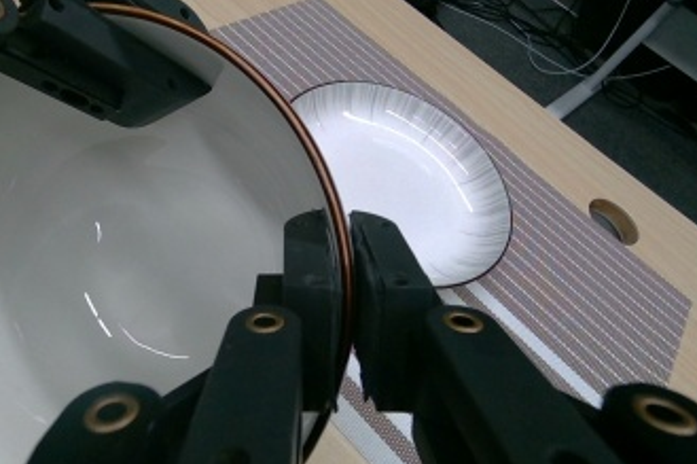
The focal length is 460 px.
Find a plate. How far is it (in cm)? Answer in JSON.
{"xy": [409, 164], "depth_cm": 36.8}
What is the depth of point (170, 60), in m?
0.103
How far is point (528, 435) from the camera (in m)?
0.045
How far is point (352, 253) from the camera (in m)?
0.085
